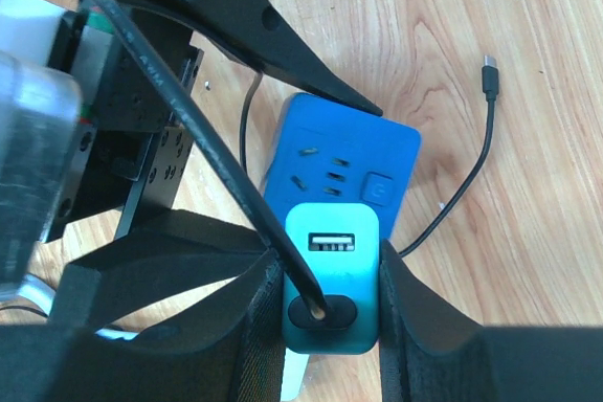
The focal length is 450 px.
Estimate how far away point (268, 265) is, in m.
0.12
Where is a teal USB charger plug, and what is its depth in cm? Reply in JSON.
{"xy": [330, 228], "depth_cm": 12.0}
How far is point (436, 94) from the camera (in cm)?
26.5
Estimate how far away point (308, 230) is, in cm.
12.0
